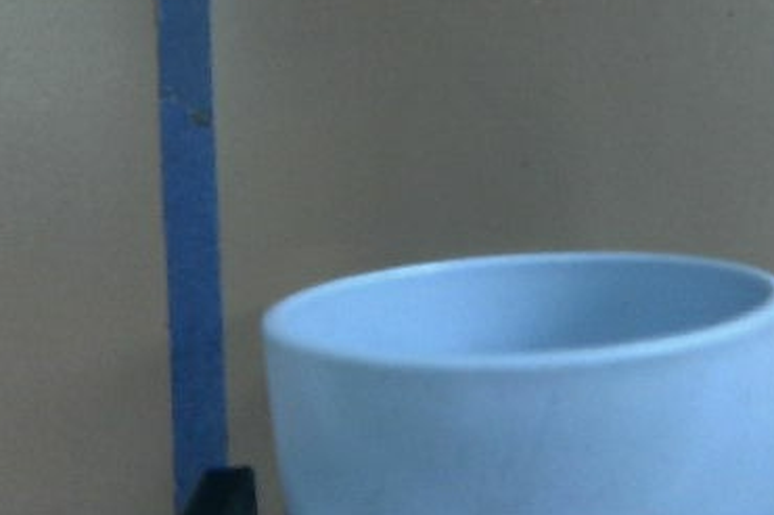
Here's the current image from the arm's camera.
Distance and direction, both horizontal and vertical, from the gripper's aim to the cup? Round it.
Left by 0.00 m and up by 0.02 m.

